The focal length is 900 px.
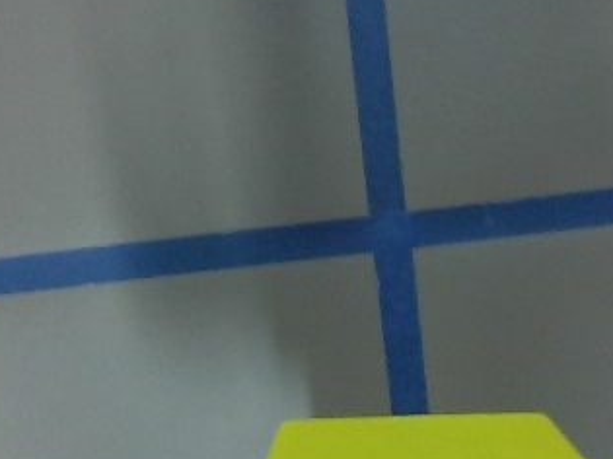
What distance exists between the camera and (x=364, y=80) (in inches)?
9.29

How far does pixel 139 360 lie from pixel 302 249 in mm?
53

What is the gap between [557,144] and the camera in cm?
23.3

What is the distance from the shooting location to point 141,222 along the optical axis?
0.242 metres

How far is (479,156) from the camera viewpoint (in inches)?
9.25

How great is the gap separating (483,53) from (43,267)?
129 mm

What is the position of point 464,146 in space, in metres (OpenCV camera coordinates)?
(0.041, -0.022, 0.235)

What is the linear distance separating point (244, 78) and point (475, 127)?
6.2cm

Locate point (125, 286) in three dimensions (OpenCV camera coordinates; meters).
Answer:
(-0.048, 0.015, 0.243)

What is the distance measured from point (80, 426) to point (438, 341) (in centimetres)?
9.9

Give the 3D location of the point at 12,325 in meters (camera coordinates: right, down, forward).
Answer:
(-0.079, 0.026, 0.245)

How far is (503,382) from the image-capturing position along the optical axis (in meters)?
0.238

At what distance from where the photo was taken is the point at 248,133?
239 mm

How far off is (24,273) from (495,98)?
0.133 meters

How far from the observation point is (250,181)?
0.239 m

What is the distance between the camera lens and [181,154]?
24.0 cm

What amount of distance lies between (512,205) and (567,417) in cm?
5.9

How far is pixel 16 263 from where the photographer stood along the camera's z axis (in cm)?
24.4
